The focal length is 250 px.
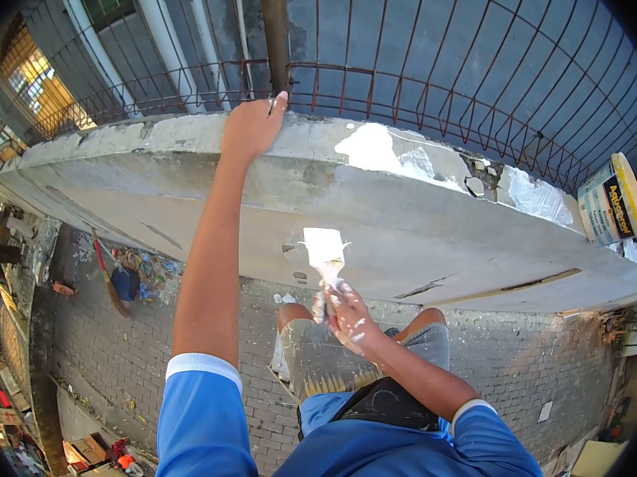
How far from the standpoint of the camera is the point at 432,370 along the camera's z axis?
0.337m

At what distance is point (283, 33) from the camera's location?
46.1cm

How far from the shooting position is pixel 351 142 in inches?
14.28

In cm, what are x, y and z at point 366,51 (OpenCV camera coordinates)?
(21.3, -80.9, 81.6)

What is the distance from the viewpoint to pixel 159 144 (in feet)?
1.184

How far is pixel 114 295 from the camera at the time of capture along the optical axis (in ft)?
5.848

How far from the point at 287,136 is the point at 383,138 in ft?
0.508

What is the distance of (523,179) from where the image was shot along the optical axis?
0.345 m

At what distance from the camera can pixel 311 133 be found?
14.42 inches

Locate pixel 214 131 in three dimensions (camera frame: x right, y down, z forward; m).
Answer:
(-0.180, -0.187, 0.369)

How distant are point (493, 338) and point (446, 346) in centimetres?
197.5

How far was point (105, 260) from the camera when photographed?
197.5 centimetres

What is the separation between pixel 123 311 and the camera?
1855 mm

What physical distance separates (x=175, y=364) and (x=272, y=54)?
2.340ft

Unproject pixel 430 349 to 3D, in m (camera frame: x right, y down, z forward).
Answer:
(0.302, 0.296, 0.557)
